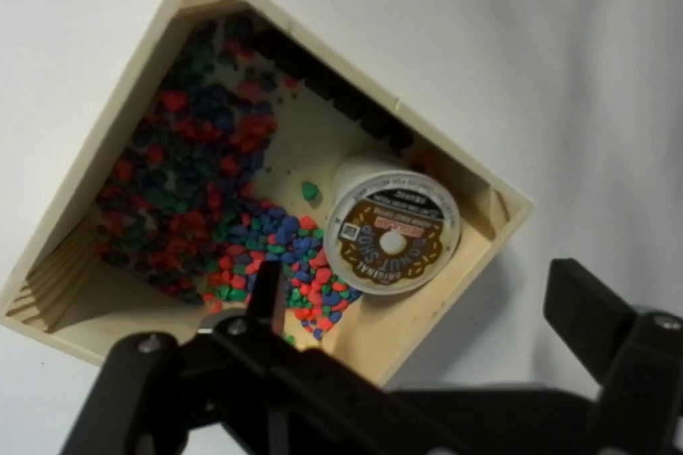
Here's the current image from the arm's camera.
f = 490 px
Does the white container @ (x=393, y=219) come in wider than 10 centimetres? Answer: no
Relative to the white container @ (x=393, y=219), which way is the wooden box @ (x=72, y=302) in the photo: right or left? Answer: left
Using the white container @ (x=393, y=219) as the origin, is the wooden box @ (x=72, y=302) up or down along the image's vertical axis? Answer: down
